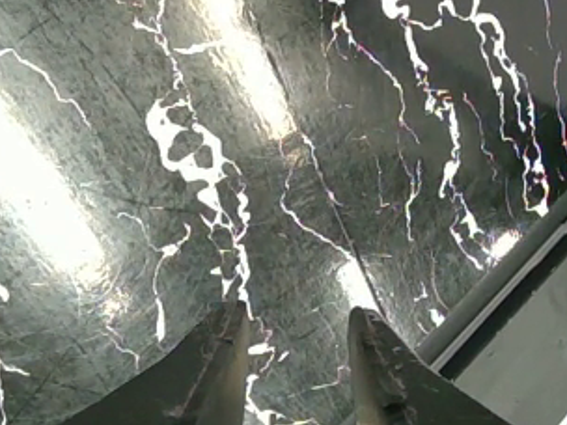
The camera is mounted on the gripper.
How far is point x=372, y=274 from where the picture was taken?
0.375 metres
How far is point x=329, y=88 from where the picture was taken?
0.332 metres
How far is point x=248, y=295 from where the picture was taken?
0.329 metres
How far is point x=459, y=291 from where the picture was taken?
0.421 metres
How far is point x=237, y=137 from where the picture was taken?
0.308 metres
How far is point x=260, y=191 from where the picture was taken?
0.321 metres
